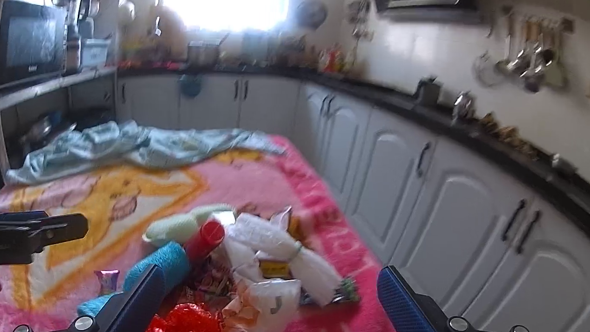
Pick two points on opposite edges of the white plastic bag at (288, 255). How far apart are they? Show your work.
Actual span ~ 13.7 cm
Opposite edges: (237, 217), (334, 291)
Span in the image = sqrt((334 - 237)**2 + (291 - 217)**2) = 122 px
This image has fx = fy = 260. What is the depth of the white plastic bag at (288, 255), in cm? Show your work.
Depth = focal length * actual span / span in the image = 260 * 13.7 / 122 = 29.2 cm
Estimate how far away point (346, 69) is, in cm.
188.9
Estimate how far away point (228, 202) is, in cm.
46.9
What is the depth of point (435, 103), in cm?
116.8
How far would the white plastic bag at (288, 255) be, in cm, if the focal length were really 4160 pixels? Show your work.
Depth = focal length * actual span / span in the image = 4160 * 13.7 / 122 = 467.1 cm
